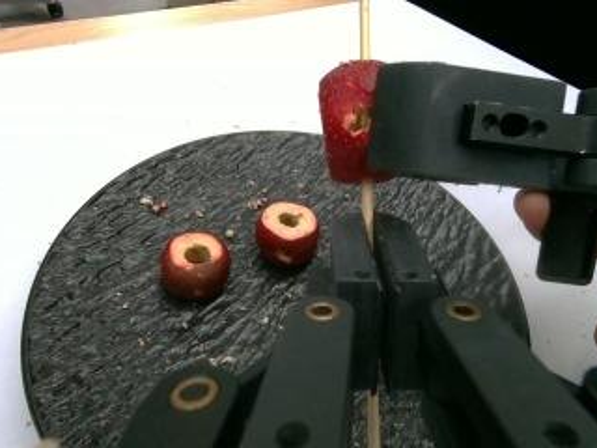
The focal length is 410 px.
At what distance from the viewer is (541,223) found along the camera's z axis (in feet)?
0.43

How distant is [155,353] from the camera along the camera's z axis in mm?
159

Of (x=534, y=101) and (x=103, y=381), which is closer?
(x=534, y=101)

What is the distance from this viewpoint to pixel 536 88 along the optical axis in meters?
0.09

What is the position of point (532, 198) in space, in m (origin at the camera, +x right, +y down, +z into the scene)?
(0.079, -0.008, 0.131)

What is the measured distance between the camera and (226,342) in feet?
0.55

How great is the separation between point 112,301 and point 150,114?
0.531 feet

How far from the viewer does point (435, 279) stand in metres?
0.08

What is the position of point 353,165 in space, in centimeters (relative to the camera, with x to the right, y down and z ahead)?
(1.3, -1.4, 9.3)

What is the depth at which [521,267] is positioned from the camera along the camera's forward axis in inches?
8.85

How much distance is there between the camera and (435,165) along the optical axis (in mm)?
90

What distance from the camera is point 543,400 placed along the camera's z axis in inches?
1.91

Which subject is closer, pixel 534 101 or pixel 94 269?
pixel 534 101

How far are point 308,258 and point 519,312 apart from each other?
10.0 cm

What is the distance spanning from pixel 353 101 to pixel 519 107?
1.45 inches

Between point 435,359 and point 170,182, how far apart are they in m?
0.18

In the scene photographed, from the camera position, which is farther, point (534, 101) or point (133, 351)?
point (133, 351)

